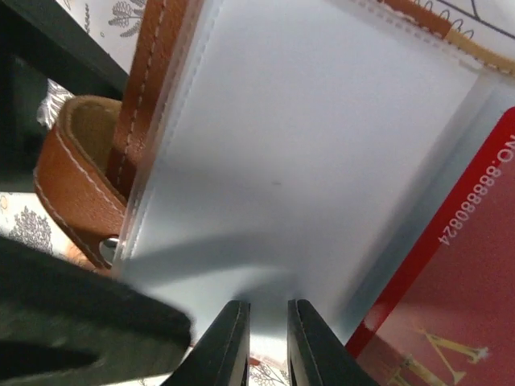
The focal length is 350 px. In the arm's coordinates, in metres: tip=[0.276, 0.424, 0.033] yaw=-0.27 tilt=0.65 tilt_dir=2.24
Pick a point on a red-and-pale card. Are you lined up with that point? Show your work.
Red-and-pale card: at (486, 317)
Spot straight below the gripper: (273, 318)
Error right in the picture ~ 0.049 m
Error up in the picture ~ 0.009 m
Picture right, in the arm's axes = (cos(yaw), sin(yaw)) = (cos(-0.27), sin(-0.27)) = (0.964, -0.267)
Picture up, in the arm's axes = (-sin(yaw), cos(yaw)) = (0.267, 0.964)
Move = error right * picture right + error up * picture up = 0.049 * (0.964, -0.267) + 0.009 * (0.267, 0.964) = (0.050, -0.004) m
Target = tip + move = (0.276, 0.424) + (0.050, -0.004) = (0.326, 0.420) m
Distance to move = sqrt(0.050**2 + (-0.004)**2) = 0.050 m
Lined up (within 0.02 m)? 0.050 >= 0.02, so no
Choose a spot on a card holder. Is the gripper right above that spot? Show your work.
Card holder: at (291, 145)
Spot straight below the gripper: (273, 318)
Error right in the picture ~ 0.012 m
Error up in the picture ~ 0.047 m
Picture right, in the arm's axes = (cos(yaw), sin(yaw)) = (cos(-0.27), sin(-0.27)) = (0.964, -0.267)
Picture up, in the arm's axes = (-sin(yaw), cos(yaw)) = (0.267, 0.964)
Move = error right * picture right + error up * picture up = 0.012 * (0.964, -0.267) + 0.047 * (0.267, 0.964) = (0.024, 0.042) m
Target = tip + move = (0.276, 0.424) + (0.024, 0.042) = (0.300, 0.466) m
Distance to move = sqrt(0.024**2 + 0.042**2) = 0.048 m
Lined up (within 0.02 m)? 0.048 >= 0.02, so no
